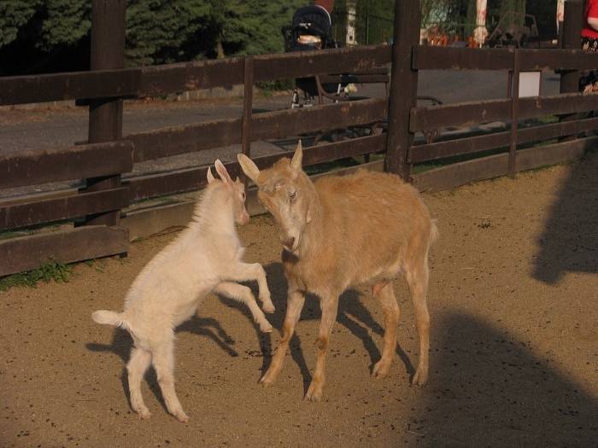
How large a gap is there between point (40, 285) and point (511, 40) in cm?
2199

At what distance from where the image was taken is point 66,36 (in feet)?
58.9

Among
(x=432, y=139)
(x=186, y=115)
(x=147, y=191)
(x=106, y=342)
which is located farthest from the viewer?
(x=186, y=115)

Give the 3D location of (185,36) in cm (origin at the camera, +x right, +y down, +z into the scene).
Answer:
(-230, -383, 2088)

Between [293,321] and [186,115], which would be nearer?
[293,321]

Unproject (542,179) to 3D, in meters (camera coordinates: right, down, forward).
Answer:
(2.98, -0.54, 12.52)

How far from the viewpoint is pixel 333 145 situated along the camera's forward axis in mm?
10352

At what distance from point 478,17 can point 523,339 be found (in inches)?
1325

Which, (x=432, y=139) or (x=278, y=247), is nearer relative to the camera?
(x=278, y=247)

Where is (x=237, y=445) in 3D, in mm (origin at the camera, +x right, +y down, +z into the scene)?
(-306, 1092, 5059)

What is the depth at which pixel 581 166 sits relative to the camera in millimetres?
13422

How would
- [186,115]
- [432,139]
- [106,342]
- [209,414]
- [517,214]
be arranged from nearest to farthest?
[209,414], [106,342], [517,214], [432,139], [186,115]

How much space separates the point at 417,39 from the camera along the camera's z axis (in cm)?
1098

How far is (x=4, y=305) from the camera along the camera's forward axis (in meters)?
7.05

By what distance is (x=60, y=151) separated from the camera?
7.53 metres

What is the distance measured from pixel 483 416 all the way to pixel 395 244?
129 centimetres

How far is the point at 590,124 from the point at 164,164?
5.97m

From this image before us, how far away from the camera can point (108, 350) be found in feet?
20.9

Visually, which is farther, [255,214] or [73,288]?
[255,214]

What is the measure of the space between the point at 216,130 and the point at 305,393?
367 cm

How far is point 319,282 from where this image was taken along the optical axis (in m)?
5.86

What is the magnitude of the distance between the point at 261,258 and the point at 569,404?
336 centimetres

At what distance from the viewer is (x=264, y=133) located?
9438 mm
